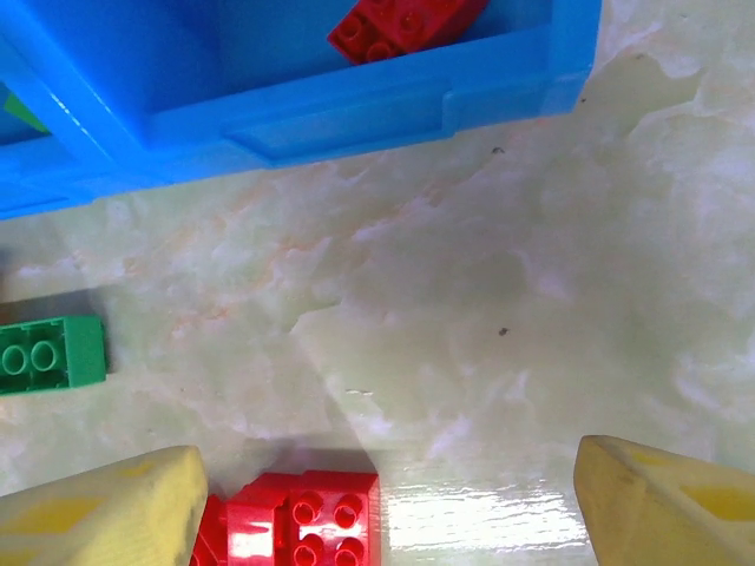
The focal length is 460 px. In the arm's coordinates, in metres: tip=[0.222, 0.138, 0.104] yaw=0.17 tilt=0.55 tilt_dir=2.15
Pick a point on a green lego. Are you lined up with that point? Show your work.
Green lego: at (53, 353)
Spot straight below the gripper: (444, 388)
Gap right in the image ≈ -0.166 m
Gap up in the image ≈ 0.017 m
Image right, in the arm's axes = (cos(yaw), sin(yaw)) = (cos(0.17), sin(0.17)) = (0.986, 0.169)
Image up, in the arm's axes = (-sin(yaw), cos(yaw)) = (-0.169, 0.986)
Move = gap right · image right + gap up · image up = -0.166 · (0.986, 0.169) + 0.017 · (-0.169, 0.986) = (-0.167, -0.011) m
New position = tip + move = (0.222, 0.138) + (-0.167, -0.011) = (0.055, 0.127) m
Length of the move = √((-0.167)² + (-0.011)²) = 0.167 m
Lined up (within 0.02 m)? 0.167 ≥ 0.02, so no
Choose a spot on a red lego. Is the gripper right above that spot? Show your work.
Red lego: at (379, 30)
Spot straight below the gripper: (444, 388)
Gap right in the image ≈ -0.017 m
Gap up in the image ≈ 0.137 m
Image right, in the arm's axes = (cos(yaw), sin(yaw)) = (cos(0.17), sin(0.17)) = (0.986, 0.169)
Image up, in the arm's axes = (-sin(yaw), cos(yaw)) = (-0.169, 0.986)
Move = gap right · image right + gap up · image up = -0.017 · (0.986, 0.169) + 0.137 · (-0.169, 0.986) = (-0.040, 0.132) m
New position = tip + move = (0.222, 0.138) + (-0.040, 0.132) = (0.182, 0.270) m
Length of the move = √((-0.040)² + 0.132²) = 0.138 m
Lined up (within 0.02 m)? 0.138 ≥ 0.02, so no
